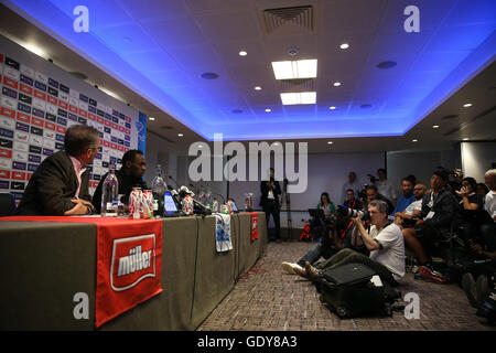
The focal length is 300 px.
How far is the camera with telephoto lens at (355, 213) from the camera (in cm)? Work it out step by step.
Edges: (336, 210), (369, 215)
Real span ≈ 30.6 cm
Span in the image = √((369 - 336)² + (215 - 210)²) = 33 px
Depth = focal length · real span / span in the image = 300 · 30.6 / 33 = 278.2 cm
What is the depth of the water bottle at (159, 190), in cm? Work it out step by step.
Edges: (159, 164), (159, 215)
Real span ≈ 29.7 cm
Span in the image = 215 - 164 = 51 px
Depth = focal length · real span / span in the image = 300 · 29.7 / 51 = 174.7 cm
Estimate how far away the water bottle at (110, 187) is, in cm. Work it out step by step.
Edges: (111, 164), (109, 215)
Real span ≈ 31.2 cm
Span in the image = √((111 - 109)² + (215 - 164)²) = 51 px
Depth = focal length · real span / span in the image = 300 · 31.2 / 51 = 183.5 cm
